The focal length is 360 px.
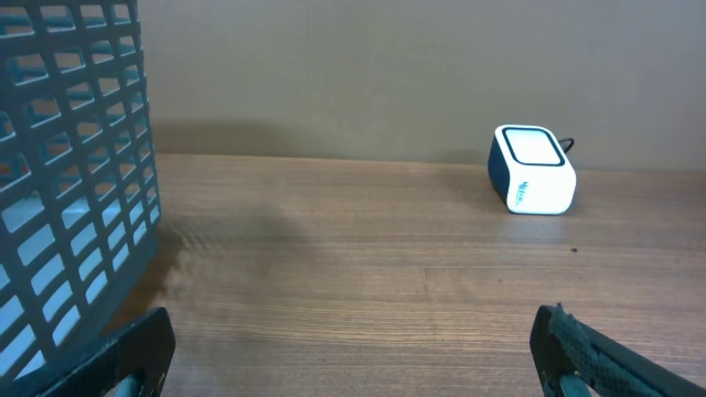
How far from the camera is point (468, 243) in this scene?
426mm

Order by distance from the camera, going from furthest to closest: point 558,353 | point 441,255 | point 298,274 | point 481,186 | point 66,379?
point 481,186
point 441,255
point 298,274
point 558,353
point 66,379

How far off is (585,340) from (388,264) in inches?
12.45

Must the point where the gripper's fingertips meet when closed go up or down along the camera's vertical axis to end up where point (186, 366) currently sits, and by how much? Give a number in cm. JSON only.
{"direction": "down", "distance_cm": 9.5}

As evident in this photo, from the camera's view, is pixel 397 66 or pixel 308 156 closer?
pixel 397 66

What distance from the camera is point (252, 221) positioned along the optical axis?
0.45 m

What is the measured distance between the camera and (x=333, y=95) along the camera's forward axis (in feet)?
1.92

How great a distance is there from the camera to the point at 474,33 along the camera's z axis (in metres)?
0.53

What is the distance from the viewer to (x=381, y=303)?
33.7 cm

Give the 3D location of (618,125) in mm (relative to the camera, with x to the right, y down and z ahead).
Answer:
(445, -126, 597)

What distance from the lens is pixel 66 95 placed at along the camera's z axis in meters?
0.22

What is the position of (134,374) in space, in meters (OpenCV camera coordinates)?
(-0.050, 0.040, 0.081)

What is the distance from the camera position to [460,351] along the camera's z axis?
0.29m

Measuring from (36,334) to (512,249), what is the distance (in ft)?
1.40

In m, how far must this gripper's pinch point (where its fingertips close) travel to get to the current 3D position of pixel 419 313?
0.25

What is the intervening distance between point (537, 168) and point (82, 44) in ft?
1.59

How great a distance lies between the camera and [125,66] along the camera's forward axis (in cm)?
28.4

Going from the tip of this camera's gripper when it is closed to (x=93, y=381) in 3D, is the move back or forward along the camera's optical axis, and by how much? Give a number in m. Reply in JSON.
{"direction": "back", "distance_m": 0.028}

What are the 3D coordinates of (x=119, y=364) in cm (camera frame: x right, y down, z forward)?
(-5.0, 3.5, 7.5)

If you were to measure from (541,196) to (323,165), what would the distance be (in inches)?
12.99

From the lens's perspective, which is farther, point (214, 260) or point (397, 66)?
point (397, 66)

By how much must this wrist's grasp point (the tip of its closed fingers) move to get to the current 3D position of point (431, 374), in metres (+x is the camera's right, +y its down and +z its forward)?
(0.061, 0.101, 0.179)

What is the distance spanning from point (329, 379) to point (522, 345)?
0.16 m

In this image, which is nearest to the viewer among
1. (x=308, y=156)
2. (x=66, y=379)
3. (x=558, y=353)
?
(x=66, y=379)

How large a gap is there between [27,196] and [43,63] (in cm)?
7.6

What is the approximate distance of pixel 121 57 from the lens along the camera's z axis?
27.7 centimetres

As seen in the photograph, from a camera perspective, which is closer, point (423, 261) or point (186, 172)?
point (423, 261)
